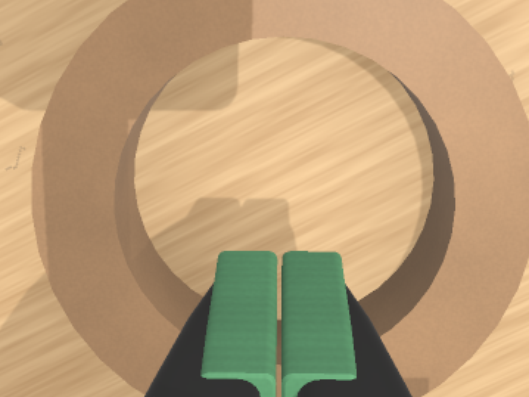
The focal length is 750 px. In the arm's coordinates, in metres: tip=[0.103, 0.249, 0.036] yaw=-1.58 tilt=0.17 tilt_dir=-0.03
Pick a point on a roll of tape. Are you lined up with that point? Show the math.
Roll of tape: pixel (304, 2)
Where the gripper would land: (279, 193)
Gap right in the image ≈ 0.006 m
Gap up in the image ≈ 0.048 m
Image right, in the arm's axes = (cos(yaw), sin(yaw)) = (cos(-1.58), sin(-1.58)) = (-0.009, -1.000)
Image up, in the arm's axes = (-sin(yaw), cos(yaw)) = (1.000, -0.009)
Move = gap right × image right + gap up × image up = 0.006 × (-0.009, -1.000) + 0.048 × (1.000, -0.009) = (0.048, -0.006) m
Goal = tip + move = (0.103, 0.249) + (0.048, -0.006) = (0.151, 0.243) m
Length of the move = √(0.048² + (-0.006)²) = 0.048 m
Lined up (within 0.02 m)? 0.048 ≥ 0.02, so no
